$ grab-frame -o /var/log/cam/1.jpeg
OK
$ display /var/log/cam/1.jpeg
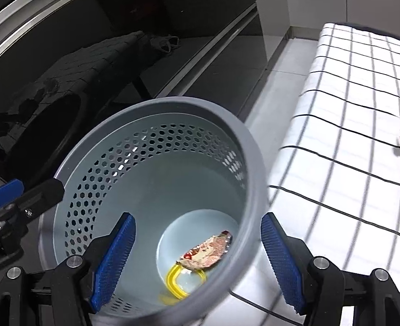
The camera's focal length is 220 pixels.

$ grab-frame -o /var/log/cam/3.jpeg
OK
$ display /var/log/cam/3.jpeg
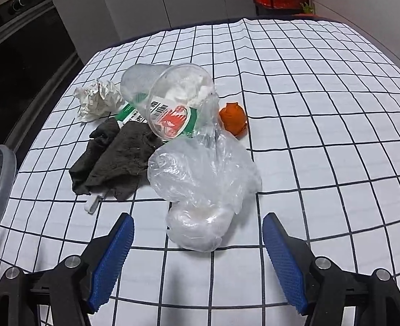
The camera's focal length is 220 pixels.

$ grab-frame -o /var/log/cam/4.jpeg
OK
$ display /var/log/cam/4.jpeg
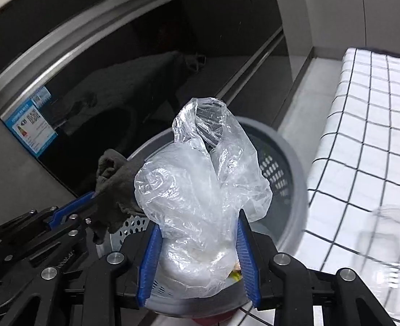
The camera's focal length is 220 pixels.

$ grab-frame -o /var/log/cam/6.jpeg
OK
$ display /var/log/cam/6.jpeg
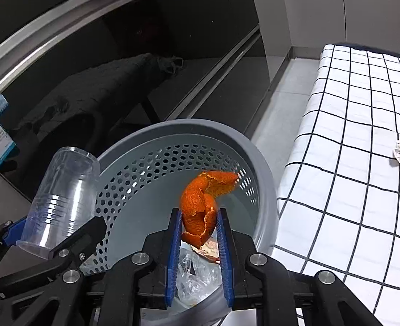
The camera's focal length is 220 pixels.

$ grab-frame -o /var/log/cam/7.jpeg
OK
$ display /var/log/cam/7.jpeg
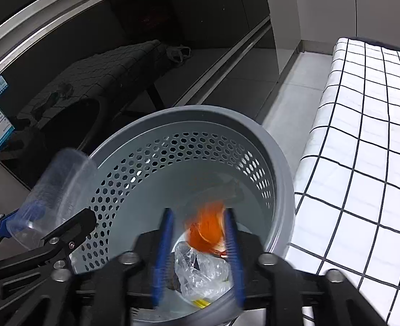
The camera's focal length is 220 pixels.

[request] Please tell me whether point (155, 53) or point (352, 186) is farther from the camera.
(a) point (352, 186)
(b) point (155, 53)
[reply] b
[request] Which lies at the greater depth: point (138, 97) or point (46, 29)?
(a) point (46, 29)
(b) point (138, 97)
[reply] b
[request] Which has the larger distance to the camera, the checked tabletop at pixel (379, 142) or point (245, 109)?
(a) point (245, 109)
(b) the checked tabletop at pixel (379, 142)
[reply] a
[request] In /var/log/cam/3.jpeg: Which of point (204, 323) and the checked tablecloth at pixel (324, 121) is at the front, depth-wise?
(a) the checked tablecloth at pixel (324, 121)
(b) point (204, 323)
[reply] b
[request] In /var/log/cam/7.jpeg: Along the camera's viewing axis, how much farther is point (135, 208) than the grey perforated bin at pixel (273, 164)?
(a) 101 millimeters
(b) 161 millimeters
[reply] b
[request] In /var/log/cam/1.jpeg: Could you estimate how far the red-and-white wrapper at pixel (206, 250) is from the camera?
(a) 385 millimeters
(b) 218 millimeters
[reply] a
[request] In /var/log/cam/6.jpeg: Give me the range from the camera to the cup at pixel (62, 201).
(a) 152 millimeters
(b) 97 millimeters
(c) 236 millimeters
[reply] a
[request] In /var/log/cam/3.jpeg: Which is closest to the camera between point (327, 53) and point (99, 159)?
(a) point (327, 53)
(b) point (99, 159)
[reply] b
